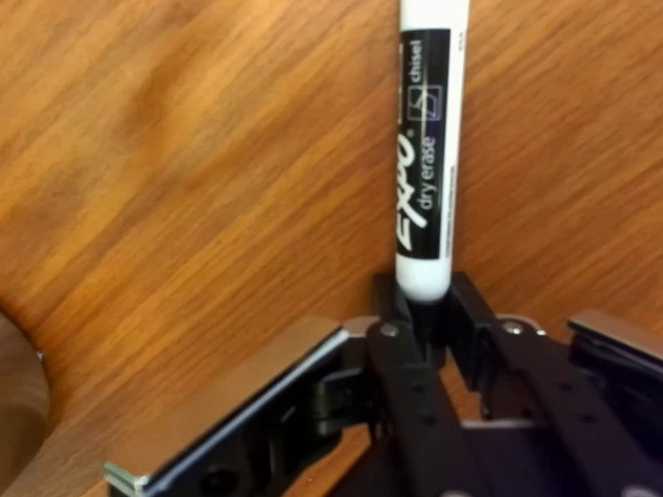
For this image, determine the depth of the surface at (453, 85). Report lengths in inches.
5.3 inches
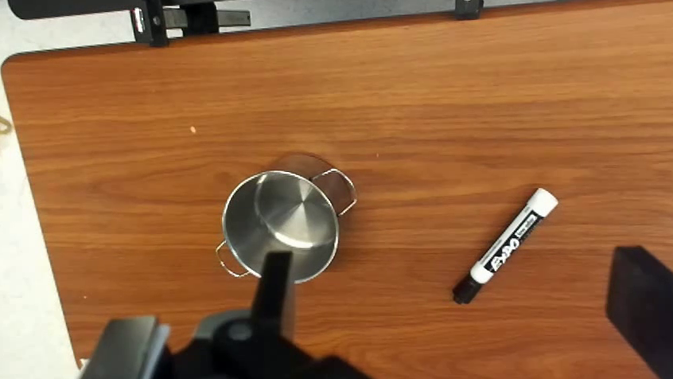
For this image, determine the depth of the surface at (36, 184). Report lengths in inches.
23.0 inches
